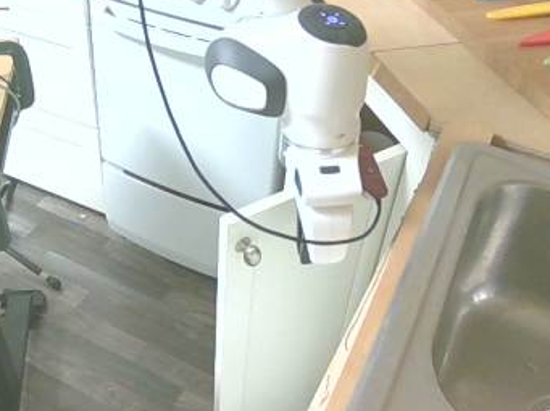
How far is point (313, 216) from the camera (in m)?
0.668
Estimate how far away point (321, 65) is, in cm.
61.4
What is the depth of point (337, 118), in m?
0.651
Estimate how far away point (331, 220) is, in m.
0.669
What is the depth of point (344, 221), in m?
0.670
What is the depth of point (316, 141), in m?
0.667
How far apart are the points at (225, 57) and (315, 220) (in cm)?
19.4
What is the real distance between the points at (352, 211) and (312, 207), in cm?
4.3
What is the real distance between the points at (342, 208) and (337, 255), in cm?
5.7
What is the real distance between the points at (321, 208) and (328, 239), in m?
0.036
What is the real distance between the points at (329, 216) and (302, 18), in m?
0.207
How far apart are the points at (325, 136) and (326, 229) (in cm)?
9.9
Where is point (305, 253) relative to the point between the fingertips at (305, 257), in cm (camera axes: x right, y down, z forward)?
-0.3, -0.7, -2.0
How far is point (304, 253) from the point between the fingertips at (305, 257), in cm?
2.2
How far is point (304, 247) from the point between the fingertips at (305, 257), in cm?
3.7
